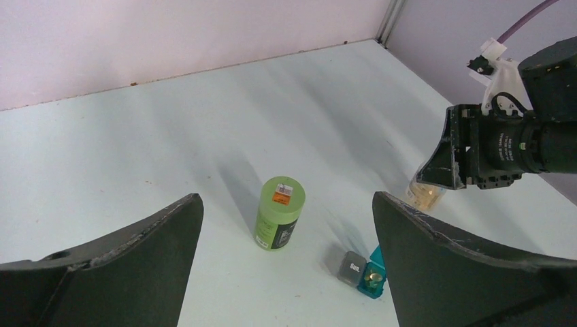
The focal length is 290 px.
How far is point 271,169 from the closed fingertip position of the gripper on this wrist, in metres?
0.327

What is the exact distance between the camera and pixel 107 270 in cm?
7.3

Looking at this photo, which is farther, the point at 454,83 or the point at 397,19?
the point at 397,19

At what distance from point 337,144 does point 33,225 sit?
455 mm

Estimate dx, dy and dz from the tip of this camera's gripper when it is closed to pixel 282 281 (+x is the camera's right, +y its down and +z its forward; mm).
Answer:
(-8, 130, 220)

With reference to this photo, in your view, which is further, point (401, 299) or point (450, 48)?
point (450, 48)

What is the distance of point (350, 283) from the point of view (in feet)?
1.204

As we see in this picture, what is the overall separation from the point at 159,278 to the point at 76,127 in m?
0.471

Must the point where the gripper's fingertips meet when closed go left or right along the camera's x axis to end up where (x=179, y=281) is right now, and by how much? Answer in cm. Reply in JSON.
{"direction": "left", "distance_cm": 4.4}

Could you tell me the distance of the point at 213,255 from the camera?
0.373 meters

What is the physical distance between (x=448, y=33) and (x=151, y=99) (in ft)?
2.299

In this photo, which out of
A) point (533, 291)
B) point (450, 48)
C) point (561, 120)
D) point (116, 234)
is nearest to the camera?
point (533, 291)

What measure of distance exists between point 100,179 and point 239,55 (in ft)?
1.216

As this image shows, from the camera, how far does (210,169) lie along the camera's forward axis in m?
0.454

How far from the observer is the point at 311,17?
2.185 feet

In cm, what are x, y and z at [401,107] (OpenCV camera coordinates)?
(24.1, -12.2, 63.8)

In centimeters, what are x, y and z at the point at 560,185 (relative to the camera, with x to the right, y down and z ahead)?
(56.2, 4.5, 60.4)

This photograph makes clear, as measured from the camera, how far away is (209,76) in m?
0.591

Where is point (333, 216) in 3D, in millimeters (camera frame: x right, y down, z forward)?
(65, 80, 441)

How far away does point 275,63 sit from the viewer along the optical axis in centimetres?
66.2

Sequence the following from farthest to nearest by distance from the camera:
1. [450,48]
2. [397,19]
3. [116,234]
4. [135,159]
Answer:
[397,19], [450,48], [135,159], [116,234]

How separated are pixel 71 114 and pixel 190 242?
1.558ft

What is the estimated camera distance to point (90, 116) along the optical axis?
1.561 ft

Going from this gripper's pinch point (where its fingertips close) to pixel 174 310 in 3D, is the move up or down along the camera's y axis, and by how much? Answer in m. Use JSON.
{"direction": "down", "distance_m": 0.039}

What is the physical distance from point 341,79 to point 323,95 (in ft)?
0.270

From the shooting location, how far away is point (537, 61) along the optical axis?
0.807ft
